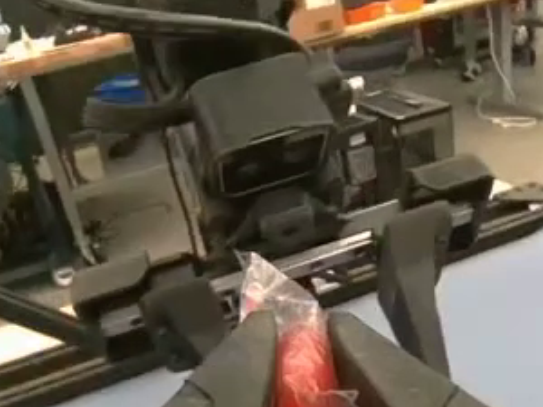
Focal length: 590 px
The depth of the point at (505, 221) is 66.2 centimetres.
The point at (522, 371) sits 46.6 centimetres from the camera.
Taking the point at (234, 378) as the reference, the point at (120, 284) is farther away by 15.3 centimetres.
From the viewpoint of this photo, the point at (225, 192) is 23.0 centimetres away.
The image puts the point at (500, 380) at a depth of 46.0 centimetres.
Seen from the camera, the point at (357, 49) lies at a depth of 361.6 centimetres.
